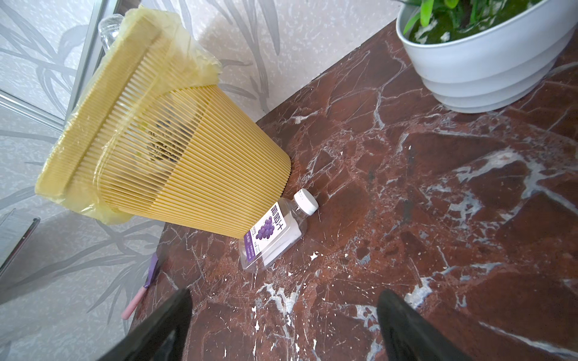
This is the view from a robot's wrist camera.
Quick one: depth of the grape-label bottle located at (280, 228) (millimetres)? It's about 316 millimetres away.
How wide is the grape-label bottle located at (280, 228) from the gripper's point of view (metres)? Best guess: 0.067 metres.
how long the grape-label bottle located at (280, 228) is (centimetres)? It's about 16.1 centimetres long.
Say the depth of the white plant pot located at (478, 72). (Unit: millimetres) I'd say 179 millimetres.
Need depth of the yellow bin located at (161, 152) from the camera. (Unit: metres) Maybe 0.255 metres.
